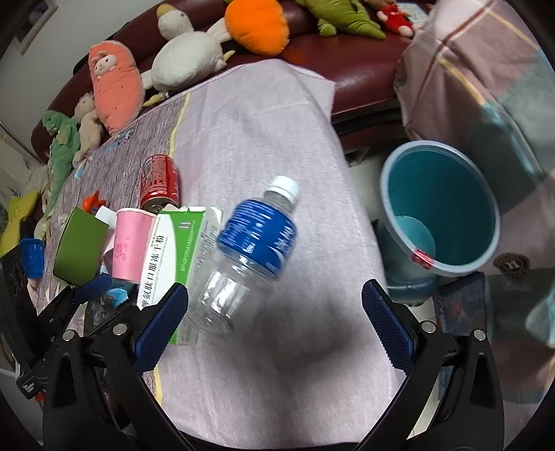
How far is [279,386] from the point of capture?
0.157 metres

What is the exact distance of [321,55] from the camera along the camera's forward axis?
20.77 inches

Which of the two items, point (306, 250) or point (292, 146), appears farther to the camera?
point (292, 146)

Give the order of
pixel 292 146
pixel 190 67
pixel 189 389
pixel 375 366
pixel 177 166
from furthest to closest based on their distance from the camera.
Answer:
1. pixel 190 67
2. pixel 177 166
3. pixel 292 146
4. pixel 189 389
5. pixel 375 366

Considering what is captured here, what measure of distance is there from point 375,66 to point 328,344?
676 millimetres

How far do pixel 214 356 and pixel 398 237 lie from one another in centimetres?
26.2

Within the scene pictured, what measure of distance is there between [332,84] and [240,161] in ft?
1.236

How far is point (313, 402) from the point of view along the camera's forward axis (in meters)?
0.143

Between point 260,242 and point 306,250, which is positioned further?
point 306,250

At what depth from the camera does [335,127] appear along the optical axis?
0.578 metres

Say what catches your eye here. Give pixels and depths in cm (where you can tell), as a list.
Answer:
- cloth-covered bench (278, 139): 28.3 cm
- teal bin (441, 215): 38.3 cm
- empty water bottle (248, 250)

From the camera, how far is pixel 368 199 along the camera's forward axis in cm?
74.3

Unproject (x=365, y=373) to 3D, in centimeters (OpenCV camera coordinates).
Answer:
(8.3, 13.6, 14.5)

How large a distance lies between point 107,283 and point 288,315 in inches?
8.29

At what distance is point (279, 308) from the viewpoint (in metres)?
0.191

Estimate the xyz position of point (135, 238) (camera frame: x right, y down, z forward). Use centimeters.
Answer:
(-16.4, 1.8, 21.2)

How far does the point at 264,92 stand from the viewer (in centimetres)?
35.1

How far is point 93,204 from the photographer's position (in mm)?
316
